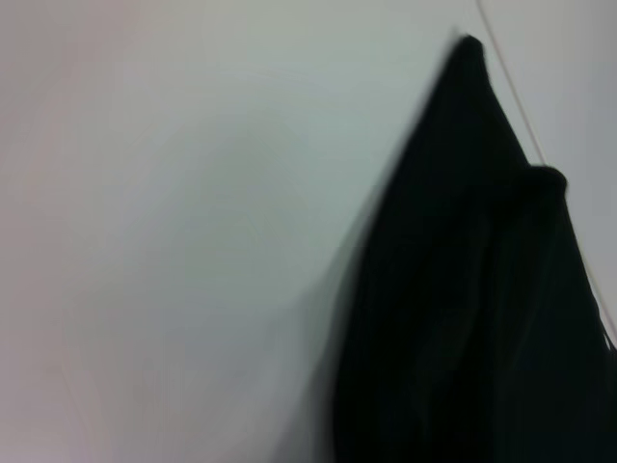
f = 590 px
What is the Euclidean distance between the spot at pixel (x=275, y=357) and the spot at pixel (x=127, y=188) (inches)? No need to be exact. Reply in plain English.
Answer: It comes to 3 inches.
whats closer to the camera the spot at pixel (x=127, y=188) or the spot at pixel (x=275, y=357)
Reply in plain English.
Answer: The spot at pixel (x=127, y=188), by the look of it.
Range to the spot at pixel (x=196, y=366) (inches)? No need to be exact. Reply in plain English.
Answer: About 6 inches from the camera.
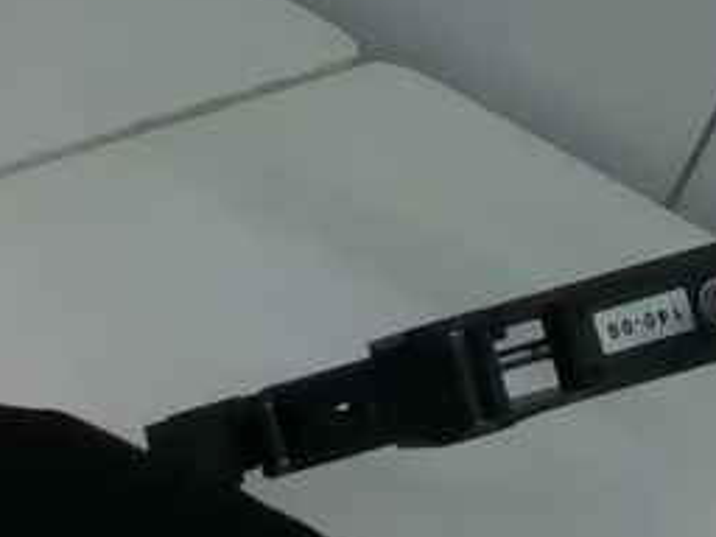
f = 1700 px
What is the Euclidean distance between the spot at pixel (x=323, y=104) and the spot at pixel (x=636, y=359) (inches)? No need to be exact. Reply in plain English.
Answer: It comes to 15 inches.
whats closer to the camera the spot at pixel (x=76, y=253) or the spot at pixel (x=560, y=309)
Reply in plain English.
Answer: The spot at pixel (x=560, y=309), by the look of it.
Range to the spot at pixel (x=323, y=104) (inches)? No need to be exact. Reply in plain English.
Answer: About 30 inches from the camera.
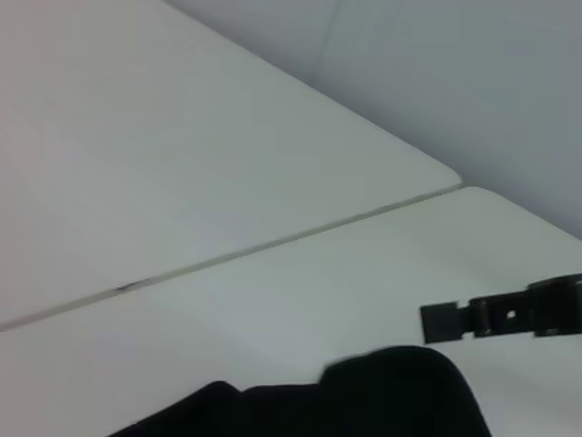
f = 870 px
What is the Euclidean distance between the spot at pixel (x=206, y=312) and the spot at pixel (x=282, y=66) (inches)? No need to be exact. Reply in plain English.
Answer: It comes to 21 inches.
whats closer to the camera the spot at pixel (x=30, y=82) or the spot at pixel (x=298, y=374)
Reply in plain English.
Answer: The spot at pixel (x=298, y=374), by the look of it.
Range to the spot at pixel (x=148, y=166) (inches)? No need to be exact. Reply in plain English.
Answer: About 24 inches from the camera.
